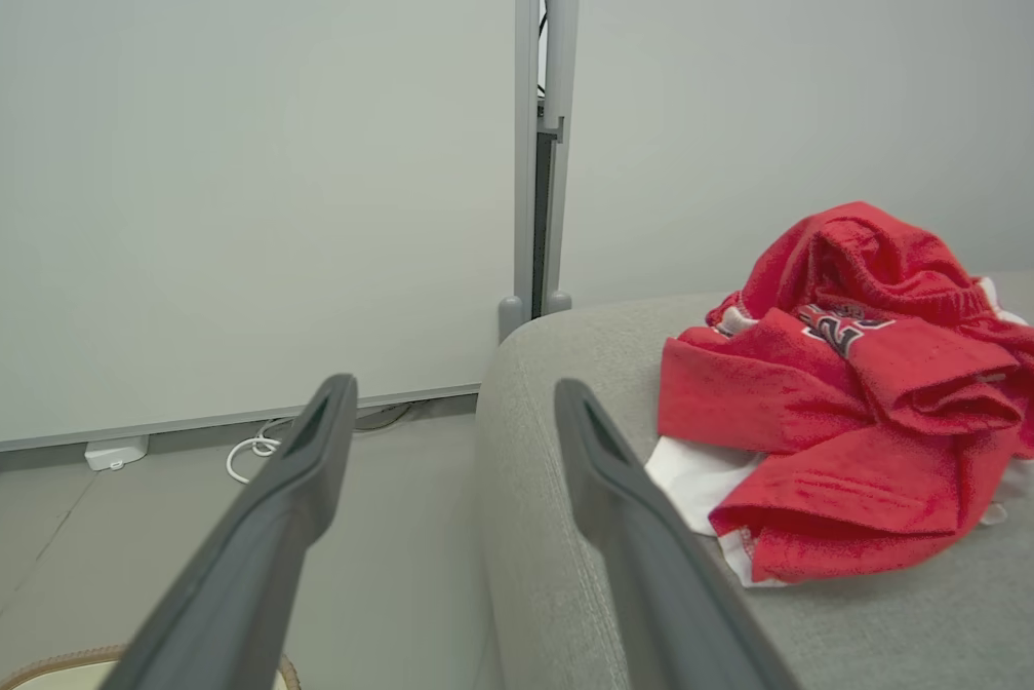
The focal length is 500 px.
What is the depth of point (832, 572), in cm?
20.7
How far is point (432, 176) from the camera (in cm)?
68.8
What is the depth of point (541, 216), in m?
0.746
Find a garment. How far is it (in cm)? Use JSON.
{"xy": [861, 371], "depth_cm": 22.7}
